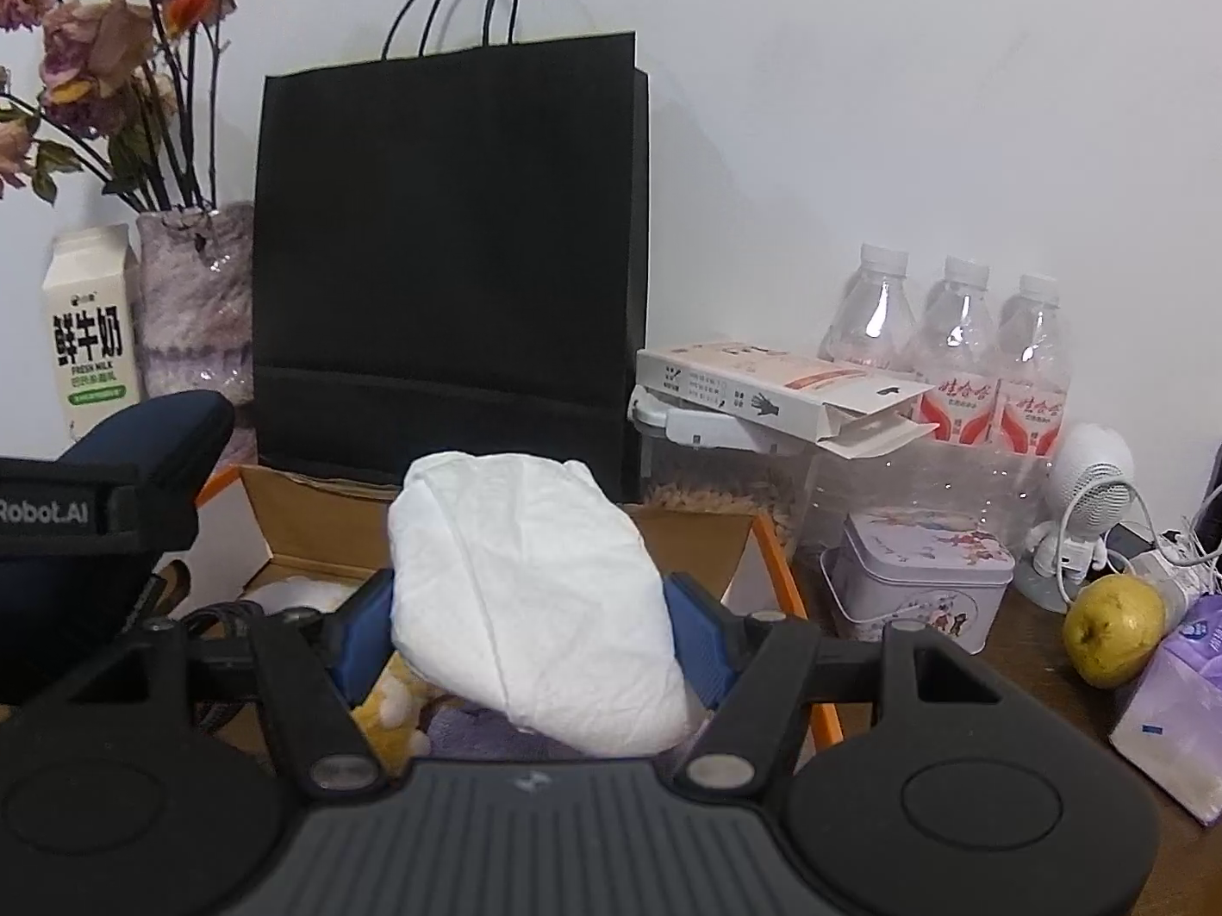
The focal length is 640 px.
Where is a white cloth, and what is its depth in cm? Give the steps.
Location: (531, 607)
Opposite edges: (392, 609), (663, 599)
Apparent span = √((663 - 392)² + (609 - 599)²) = 271 px
True span ≈ 5.9 cm
Distance = focal length × true span / apparent span = 640 × 5.9 / 271 = 13.9 cm
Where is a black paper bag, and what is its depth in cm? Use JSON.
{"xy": [454, 209], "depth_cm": 34.3}
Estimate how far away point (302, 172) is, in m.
0.363
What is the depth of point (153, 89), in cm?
35.4
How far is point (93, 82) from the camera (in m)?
0.284
